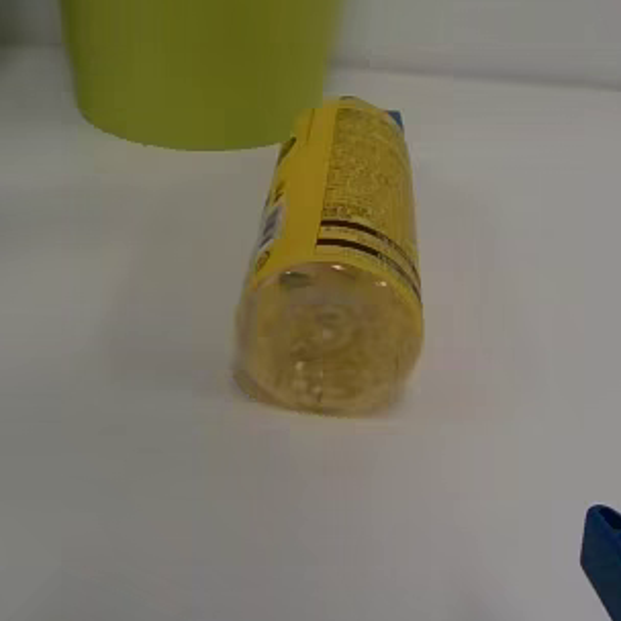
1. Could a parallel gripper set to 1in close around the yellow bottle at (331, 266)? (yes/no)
no
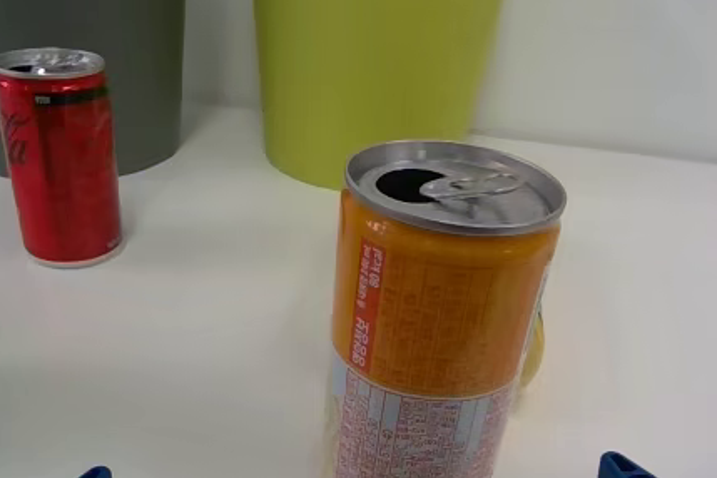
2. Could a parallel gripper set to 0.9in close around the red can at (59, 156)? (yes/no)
no
